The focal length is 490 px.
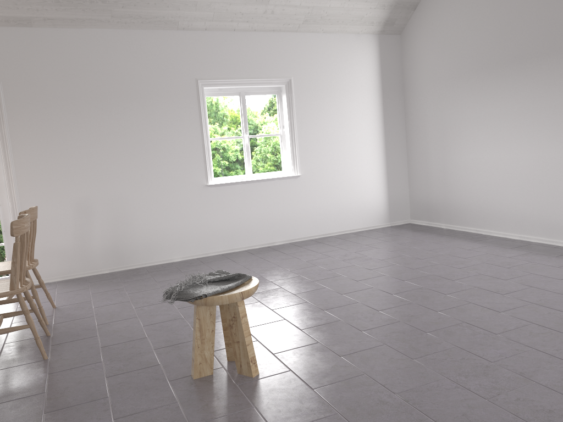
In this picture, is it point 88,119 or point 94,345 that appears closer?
point 94,345

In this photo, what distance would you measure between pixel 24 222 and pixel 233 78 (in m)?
3.41

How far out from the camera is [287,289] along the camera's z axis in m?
4.17

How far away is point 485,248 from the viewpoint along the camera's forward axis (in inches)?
199

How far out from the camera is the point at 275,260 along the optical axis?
5.32 meters

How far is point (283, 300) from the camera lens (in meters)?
3.87

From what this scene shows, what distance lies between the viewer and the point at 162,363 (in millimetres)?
2850

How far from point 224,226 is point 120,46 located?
233cm

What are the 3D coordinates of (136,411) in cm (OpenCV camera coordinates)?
(-69, 95, 232)

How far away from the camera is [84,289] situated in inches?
187

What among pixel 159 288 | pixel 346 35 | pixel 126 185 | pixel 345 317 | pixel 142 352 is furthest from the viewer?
pixel 346 35

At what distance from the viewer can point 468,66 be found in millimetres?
5710

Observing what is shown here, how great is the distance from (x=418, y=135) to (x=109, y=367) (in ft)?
16.9

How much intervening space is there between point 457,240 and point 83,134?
4.31 meters

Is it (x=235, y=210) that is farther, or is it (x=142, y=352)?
(x=235, y=210)

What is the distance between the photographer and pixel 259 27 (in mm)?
5863

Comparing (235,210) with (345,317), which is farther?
(235,210)

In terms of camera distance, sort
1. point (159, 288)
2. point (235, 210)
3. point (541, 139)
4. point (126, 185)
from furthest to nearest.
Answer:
point (235, 210) > point (126, 185) > point (541, 139) > point (159, 288)

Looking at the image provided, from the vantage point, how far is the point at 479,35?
551 cm

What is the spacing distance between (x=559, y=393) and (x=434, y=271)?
86.7 inches

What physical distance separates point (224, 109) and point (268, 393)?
14.1ft

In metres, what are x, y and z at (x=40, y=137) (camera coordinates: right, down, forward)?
(-2.50, -0.77, 5.07)

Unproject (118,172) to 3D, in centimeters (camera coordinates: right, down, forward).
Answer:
(-181, -42, 540)
